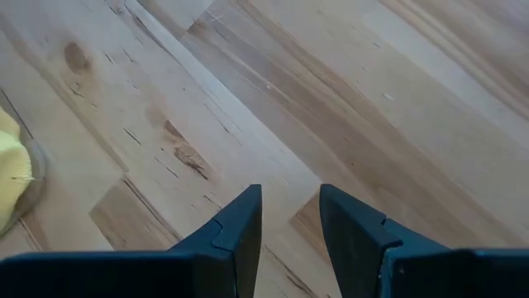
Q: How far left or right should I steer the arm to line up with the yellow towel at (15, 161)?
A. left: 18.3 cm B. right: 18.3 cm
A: A
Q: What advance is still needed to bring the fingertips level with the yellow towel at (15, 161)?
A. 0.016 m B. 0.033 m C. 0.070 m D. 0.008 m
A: C
